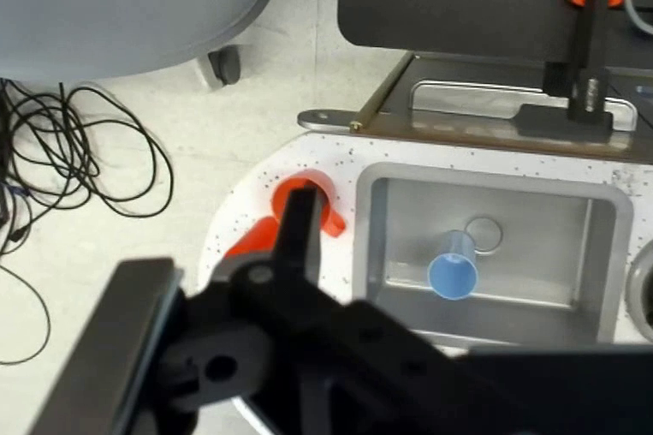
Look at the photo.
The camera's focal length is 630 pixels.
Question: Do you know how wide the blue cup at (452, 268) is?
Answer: 4.7 cm.

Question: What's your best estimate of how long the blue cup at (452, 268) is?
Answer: 7.4 cm.

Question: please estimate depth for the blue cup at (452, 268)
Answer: 62.9 cm.

